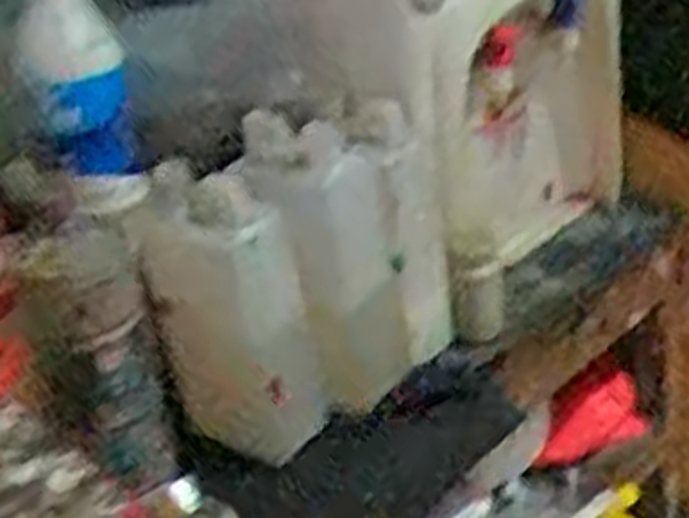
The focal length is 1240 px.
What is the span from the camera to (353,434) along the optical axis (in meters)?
0.92

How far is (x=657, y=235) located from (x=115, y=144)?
19.11 inches

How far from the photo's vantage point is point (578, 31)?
979 mm

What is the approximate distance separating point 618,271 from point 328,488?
33.1cm

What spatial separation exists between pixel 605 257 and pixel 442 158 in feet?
0.70

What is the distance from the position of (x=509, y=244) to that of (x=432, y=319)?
139 mm

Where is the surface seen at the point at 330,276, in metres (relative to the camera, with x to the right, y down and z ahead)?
(-0.010, 0.012, 0.854)

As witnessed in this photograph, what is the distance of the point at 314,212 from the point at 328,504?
0.23 m

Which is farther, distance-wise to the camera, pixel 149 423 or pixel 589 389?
pixel 589 389

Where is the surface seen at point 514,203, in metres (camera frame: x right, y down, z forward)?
(0.147, -0.048, 1.070)

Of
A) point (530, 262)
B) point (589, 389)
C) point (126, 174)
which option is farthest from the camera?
point (589, 389)

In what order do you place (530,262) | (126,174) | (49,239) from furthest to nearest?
(530,262)
(126,174)
(49,239)

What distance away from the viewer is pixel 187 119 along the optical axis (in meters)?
0.98

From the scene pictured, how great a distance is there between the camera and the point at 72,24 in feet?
2.68

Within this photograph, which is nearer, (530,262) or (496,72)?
(496,72)

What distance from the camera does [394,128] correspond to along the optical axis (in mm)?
864

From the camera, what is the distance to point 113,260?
81.3cm

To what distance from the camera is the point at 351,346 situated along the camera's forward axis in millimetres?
895

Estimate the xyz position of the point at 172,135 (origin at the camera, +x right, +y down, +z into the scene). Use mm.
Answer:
(-134, -96, 972)

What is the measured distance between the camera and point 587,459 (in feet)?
3.73

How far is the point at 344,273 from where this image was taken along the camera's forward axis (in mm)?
863

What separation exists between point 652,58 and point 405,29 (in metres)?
0.31

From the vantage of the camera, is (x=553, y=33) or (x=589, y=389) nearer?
(x=553, y=33)
